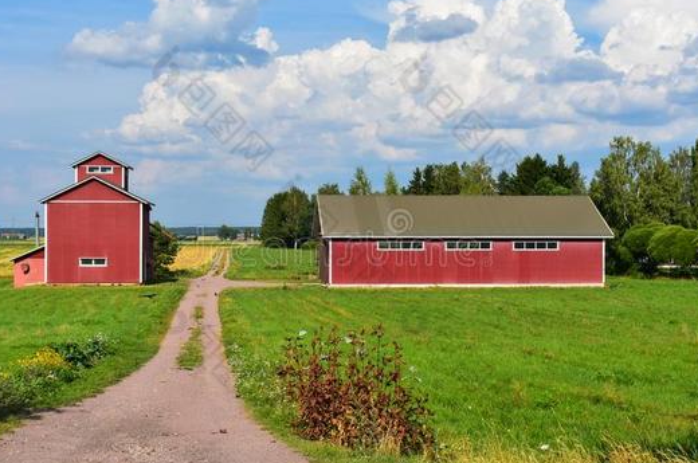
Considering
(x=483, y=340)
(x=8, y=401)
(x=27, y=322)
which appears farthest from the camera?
(x=27, y=322)

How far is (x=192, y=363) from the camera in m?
21.7

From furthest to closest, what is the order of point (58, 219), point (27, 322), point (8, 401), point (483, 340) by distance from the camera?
point (58, 219)
point (27, 322)
point (483, 340)
point (8, 401)

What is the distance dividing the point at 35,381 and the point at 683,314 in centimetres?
2529

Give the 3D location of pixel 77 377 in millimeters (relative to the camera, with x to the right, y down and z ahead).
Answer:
(-5831, 3139, 18725)

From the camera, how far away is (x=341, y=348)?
927 inches

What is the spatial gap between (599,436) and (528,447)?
4.63 ft

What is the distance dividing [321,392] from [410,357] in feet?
29.7

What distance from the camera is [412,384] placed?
17.8 metres

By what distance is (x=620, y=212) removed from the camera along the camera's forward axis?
80253 millimetres

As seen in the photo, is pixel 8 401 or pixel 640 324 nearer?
pixel 8 401

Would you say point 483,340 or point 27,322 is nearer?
point 483,340

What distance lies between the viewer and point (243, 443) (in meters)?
11.9

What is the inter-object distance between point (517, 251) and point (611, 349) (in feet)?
104

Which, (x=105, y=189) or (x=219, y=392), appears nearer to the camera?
(x=219, y=392)

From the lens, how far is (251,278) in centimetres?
6263

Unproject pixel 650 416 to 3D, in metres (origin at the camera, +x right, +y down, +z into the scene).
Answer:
(5.05, 3.11, 14.84)

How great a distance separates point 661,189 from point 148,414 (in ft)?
236

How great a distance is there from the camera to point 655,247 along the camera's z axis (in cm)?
6103

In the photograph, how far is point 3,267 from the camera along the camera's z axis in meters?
73.8

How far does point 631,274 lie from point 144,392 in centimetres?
5418

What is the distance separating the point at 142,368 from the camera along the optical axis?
20.9 metres

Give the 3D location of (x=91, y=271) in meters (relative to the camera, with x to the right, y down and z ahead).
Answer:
(-15.75, 2.47, 53.49)
